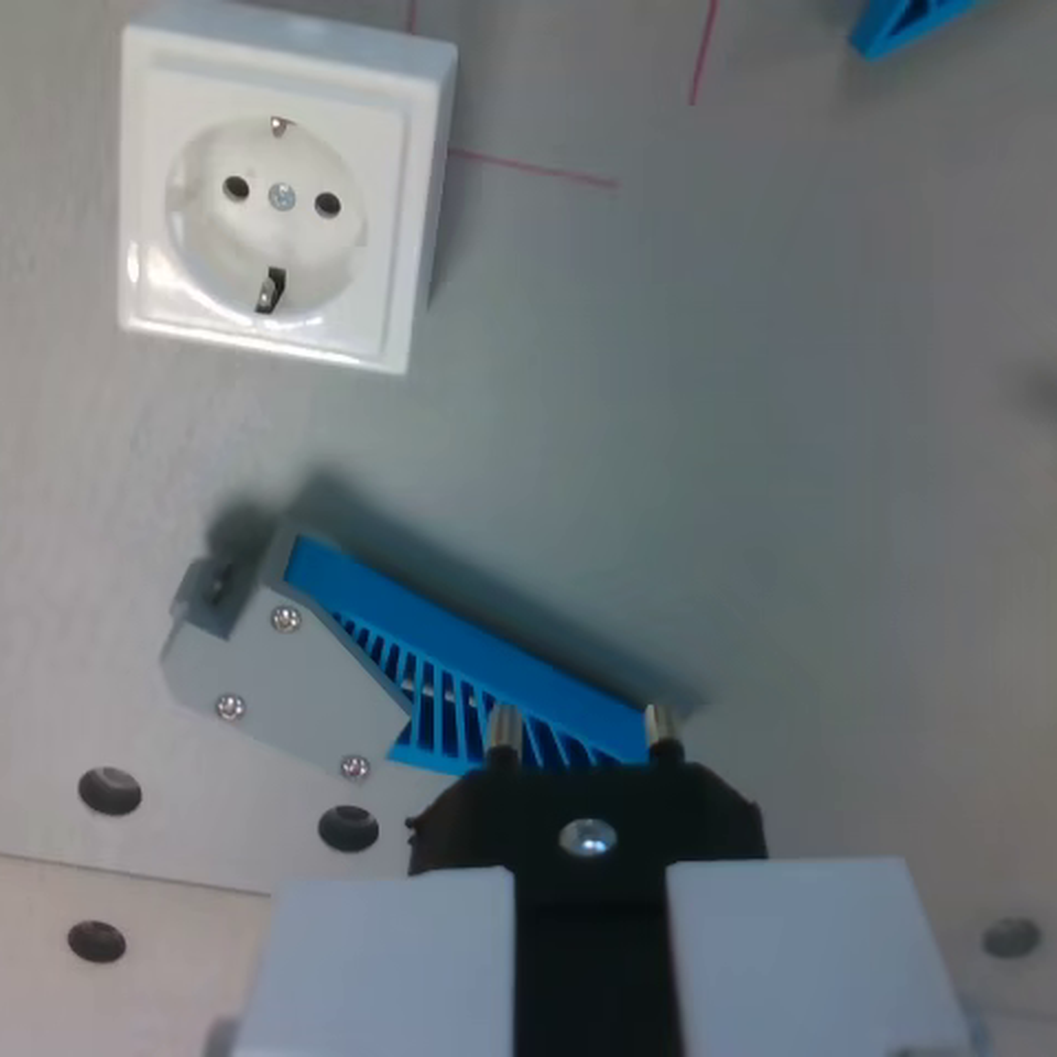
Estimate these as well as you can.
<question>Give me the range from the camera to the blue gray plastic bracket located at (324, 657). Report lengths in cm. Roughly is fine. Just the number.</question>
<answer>33</answer>
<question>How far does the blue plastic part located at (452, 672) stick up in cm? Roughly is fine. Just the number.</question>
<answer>3</answer>
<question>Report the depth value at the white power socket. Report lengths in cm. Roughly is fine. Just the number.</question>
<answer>28</answer>
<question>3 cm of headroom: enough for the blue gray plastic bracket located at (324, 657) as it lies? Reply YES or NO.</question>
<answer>NO</answer>
